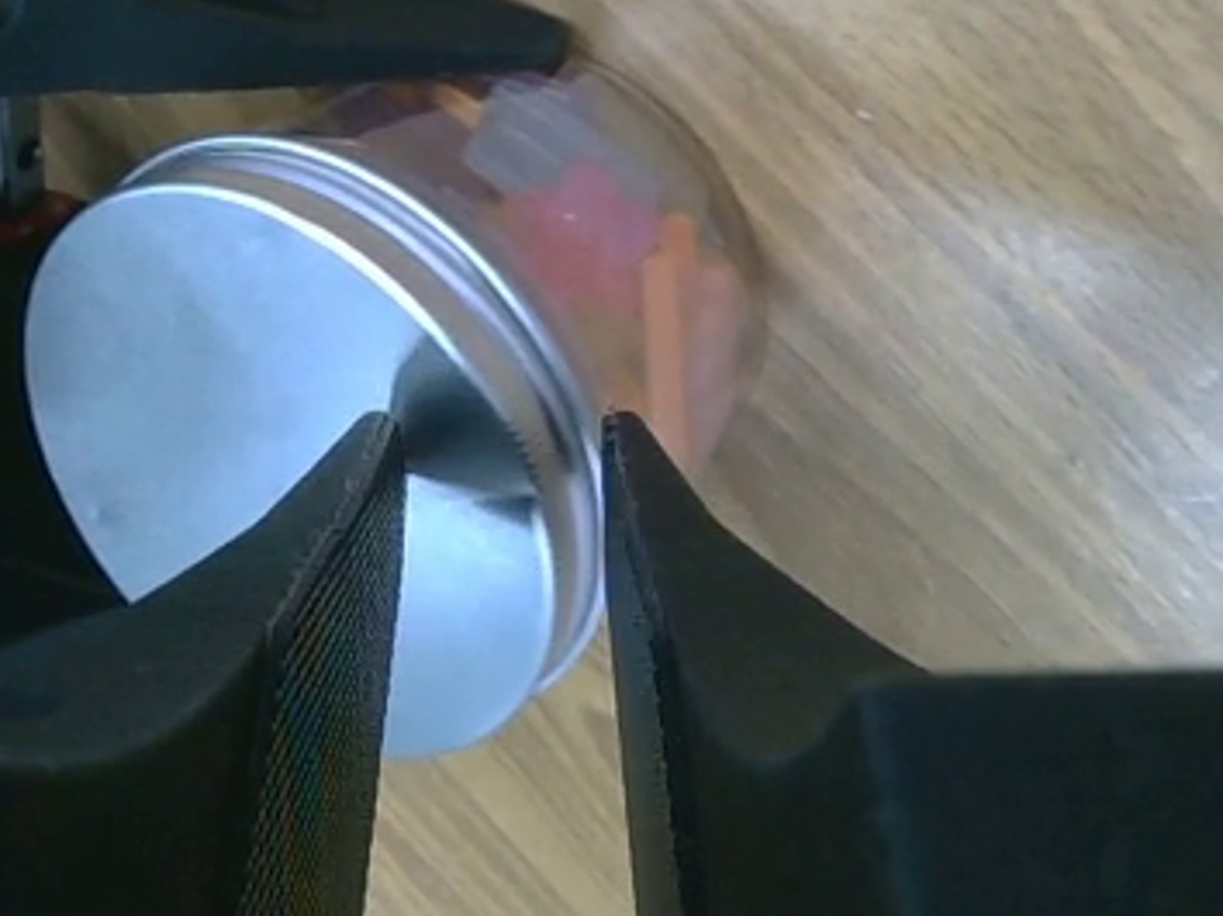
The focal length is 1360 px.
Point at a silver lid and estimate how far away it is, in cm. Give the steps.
Position in the image: (260, 295)
Opposite edges: (91, 210), (555, 675)
Span in pixels = sqrt((555 - 91)^2 + (675 - 210)^2) = 657 px
Real span ≈ 7.8 cm
Distance from the camera = focal length * real span / span in pixels = 1360 * 7.8 / 657 = 16.1 cm
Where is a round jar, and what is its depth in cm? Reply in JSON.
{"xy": [492, 260], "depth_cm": 14.9}
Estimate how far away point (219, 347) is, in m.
0.162
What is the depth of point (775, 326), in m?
0.203
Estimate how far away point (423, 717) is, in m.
0.169
